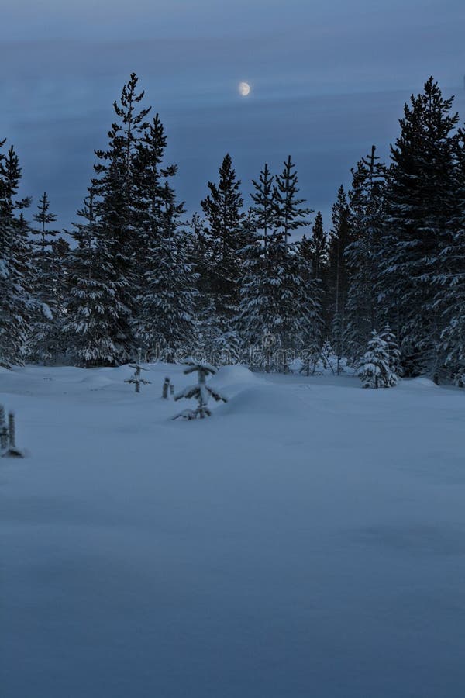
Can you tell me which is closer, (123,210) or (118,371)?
(118,371)

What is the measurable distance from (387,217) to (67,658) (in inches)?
1126

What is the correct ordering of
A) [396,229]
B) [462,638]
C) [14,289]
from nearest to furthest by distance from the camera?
1. [462,638]
2. [14,289]
3. [396,229]

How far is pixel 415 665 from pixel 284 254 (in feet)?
98.9

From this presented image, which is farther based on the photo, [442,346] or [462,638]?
[442,346]

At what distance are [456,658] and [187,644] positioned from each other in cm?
142

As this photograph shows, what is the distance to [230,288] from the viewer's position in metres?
40.0

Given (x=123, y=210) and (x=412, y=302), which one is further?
(x=123, y=210)

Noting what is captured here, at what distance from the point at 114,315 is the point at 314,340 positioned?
56.2 feet

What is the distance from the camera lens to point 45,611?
126 inches

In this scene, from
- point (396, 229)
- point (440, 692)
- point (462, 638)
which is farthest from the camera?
point (396, 229)

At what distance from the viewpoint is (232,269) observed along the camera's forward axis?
40312 millimetres

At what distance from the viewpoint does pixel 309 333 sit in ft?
121

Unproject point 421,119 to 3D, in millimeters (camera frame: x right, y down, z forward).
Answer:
(11724, -14170, 32625)

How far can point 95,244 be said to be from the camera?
30156 mm

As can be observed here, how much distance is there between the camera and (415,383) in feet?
71.7

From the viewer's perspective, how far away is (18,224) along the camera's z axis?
2438 cm

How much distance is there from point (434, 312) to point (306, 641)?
24.1 metres

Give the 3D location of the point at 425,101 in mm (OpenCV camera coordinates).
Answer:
(11826, -15097, 32250)

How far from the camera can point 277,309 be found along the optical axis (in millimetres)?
31422

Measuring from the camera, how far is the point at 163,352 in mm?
31281

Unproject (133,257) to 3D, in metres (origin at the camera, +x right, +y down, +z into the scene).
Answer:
(-6.32, -5.88, 33.75)

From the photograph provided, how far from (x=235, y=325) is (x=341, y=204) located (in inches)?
1174
